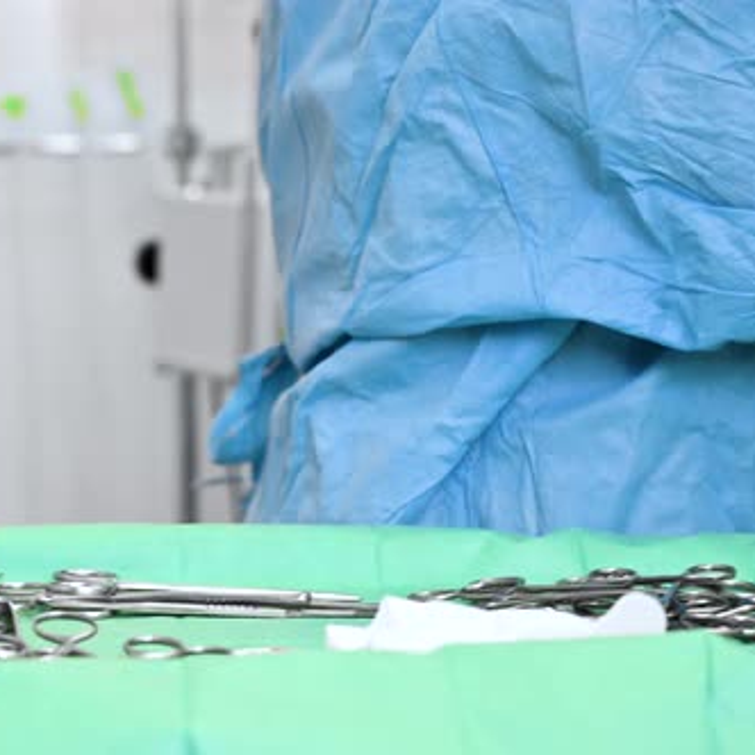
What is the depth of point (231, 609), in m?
0.71
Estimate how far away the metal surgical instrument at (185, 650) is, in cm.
61.2
